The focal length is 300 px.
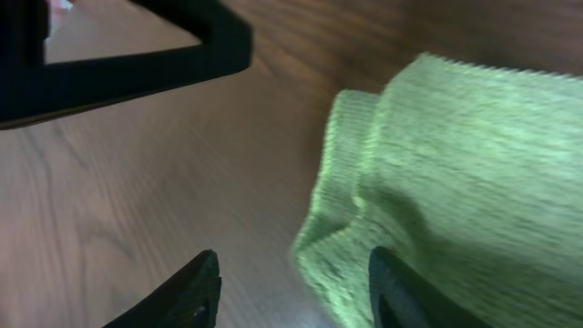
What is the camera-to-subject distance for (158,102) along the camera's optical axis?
29.1 centimetres

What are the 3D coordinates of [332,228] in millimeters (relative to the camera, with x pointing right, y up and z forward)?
(17, -26, 118)

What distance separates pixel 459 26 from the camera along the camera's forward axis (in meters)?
0.16

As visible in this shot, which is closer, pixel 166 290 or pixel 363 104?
pixel 166 290

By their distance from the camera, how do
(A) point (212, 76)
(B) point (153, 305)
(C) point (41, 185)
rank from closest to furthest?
(B) point (153, 305) < (A) point (212, 76) < (C) point (41, 185)

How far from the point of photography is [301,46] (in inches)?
8.55

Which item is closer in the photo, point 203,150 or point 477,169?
point 477,169

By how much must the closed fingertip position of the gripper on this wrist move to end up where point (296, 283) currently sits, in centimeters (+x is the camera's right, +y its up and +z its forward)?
(0.4, -3.0, 6.4)

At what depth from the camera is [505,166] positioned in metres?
0.09

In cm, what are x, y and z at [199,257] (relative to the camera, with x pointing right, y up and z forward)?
(-2.7, -2.8, 8.8)

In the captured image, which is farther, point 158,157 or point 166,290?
point 158,157

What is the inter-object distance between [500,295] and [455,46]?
13.1cm

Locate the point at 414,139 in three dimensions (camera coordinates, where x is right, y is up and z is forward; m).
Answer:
(0.042, 0.008, 0.099)

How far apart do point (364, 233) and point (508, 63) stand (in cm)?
11.6

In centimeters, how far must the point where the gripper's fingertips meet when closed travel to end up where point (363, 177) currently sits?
4.2

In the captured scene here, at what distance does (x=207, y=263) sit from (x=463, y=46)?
0.17 meters

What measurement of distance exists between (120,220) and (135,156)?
6.1cm

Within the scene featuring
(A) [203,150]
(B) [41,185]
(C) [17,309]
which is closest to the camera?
(A) [203,150]

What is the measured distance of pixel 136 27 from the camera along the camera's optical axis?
379 mm

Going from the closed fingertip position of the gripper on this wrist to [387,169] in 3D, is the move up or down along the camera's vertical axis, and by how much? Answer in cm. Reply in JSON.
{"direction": "up", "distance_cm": 3.3}

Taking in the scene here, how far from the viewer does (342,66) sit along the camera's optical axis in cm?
19.2

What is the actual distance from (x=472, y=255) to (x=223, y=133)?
0.18 meters

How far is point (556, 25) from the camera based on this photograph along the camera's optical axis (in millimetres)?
138

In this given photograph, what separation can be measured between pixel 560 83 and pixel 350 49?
12.9 centimetres

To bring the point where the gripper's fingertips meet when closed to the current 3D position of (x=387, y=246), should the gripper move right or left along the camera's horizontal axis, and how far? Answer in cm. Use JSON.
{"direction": "right", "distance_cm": 3.3}

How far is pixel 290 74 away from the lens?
0.700 ft

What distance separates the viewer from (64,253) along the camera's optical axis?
288 mm
